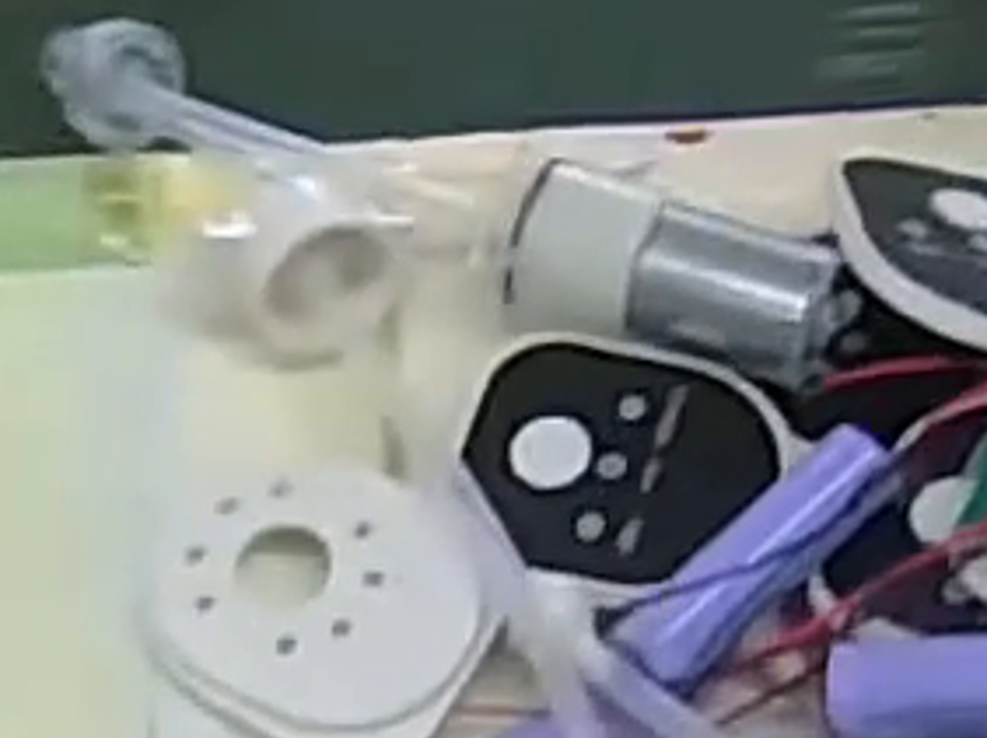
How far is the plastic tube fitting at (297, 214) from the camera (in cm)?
39.1
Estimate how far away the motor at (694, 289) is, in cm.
36.1
